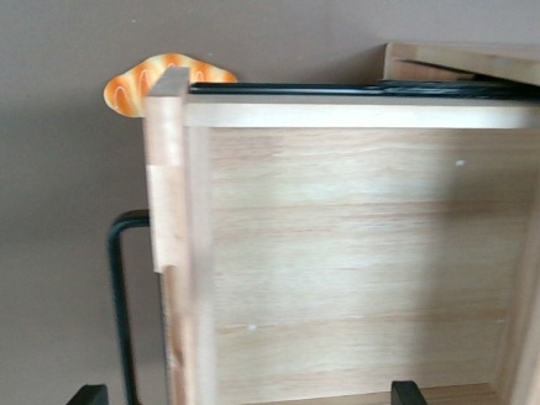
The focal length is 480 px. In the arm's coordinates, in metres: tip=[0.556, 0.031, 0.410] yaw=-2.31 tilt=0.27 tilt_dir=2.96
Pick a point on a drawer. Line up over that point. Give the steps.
Drawer: at (351, 245)
Going straight down, the gripper lands at: (223, 182)
Offset right in the image ≈ 0.098 m
Offset up in the image ≈ -0.058 m
Image right, in the arm's axes = (cos(yaw), sin(yaw)) = (cos(-2.31), sin(-2.31)) = (-0.674, -0.739)
Image up, in the arm's axes = (-sin(yaw), cos(yaw)) = (0.739, -0.674)
Move = offset right × image right + offset up × image up = 0.098 × (-0.674, -0.739) + (-0.058) × (0.739, -0.674) = (-0.109, -0.033) m
Goal = tip + move = (0.556, 0.031) + (-0.109, -0.033) = (0.447, -0.002) m
Length of the move = √((-0.109)² + (-0.033)²) = 0.114 m
Lined up already (within 0.02 m)? 0.114 ≥ 0.02, so no
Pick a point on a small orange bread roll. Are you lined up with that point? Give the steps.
Small orange bread roll: at (126, 89)
Going straight down, the gripper lands at: (223, 182)
Offset right in the image ≈ -0.088 m
Offset up in the image ≈ 0.043 m
Image right, in the arm's axes = (cos(yaw), sin(yaw)) = (cos(-2.31), sin(-2.31)) = (-0.674, -0.739)
Image up, in the arm's axes = (-sin(yaw), cos(yaw)) = (0.739, -0.674)
Move = offset right × image right + offset up × image up = -0.088 × (-0.674, -0.739) + 0.043 × (0.739, -0.674) = (0.091, 0.036) m
Goal = tip + move = (0.556, 0.031) + (0.091, 0.036) = (0.647, 0.067) m
Length of the move = √(0.091² + 0.036²) = 0.098 m
Lined up (within 0.02 m)? 0.098 ≥ 0.02, so no
